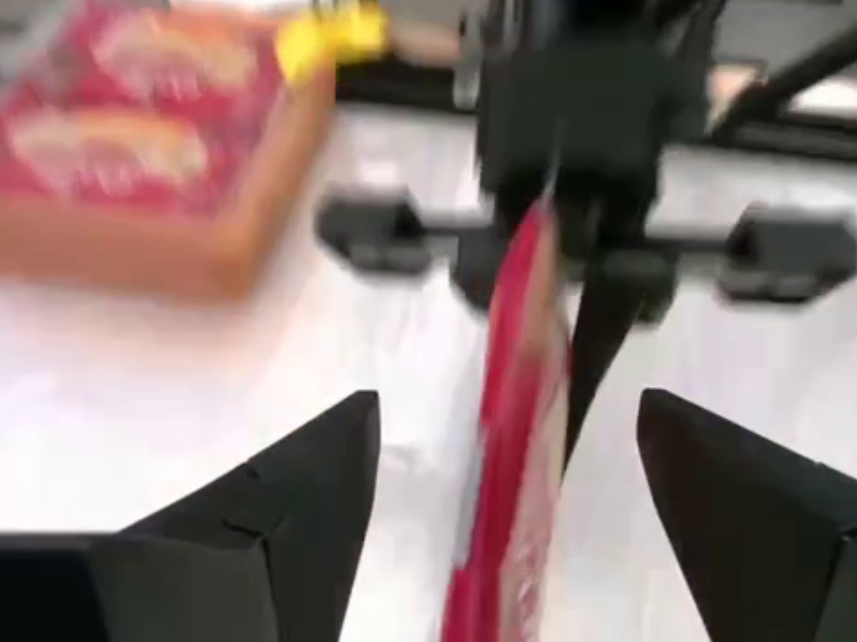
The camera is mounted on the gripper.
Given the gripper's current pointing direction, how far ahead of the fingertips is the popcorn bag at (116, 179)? Around 226 mm
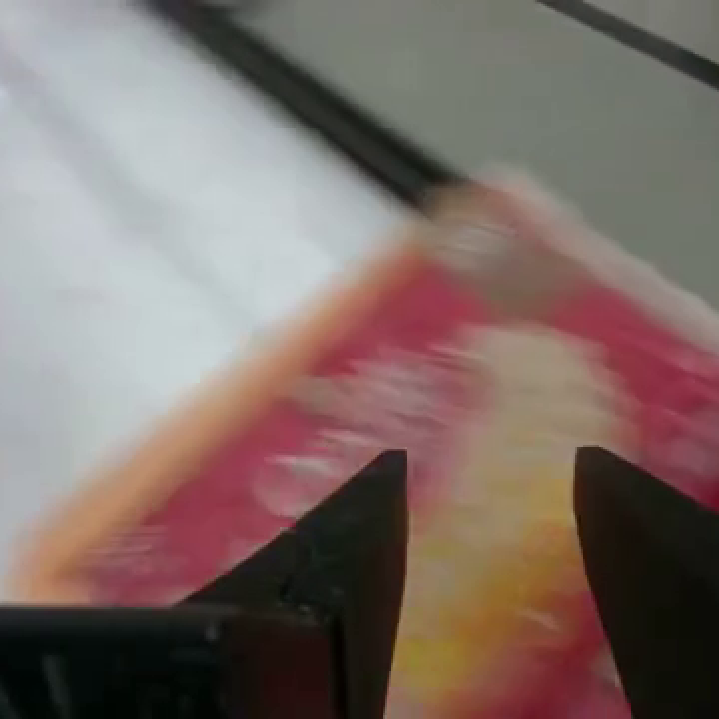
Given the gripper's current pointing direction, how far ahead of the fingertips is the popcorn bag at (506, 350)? Around 73 mm
